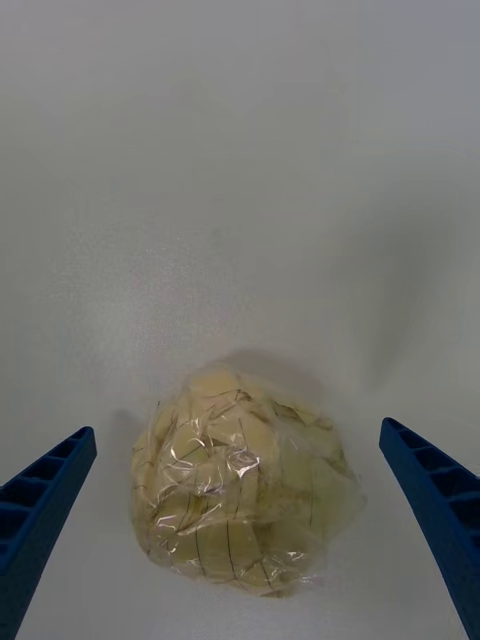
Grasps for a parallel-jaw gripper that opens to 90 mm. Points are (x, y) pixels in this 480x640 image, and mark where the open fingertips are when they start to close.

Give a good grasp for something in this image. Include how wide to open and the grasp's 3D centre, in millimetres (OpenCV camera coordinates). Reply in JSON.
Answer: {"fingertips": [[97, 452], [379, 472]], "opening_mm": 90, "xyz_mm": [0, 44, 124]}

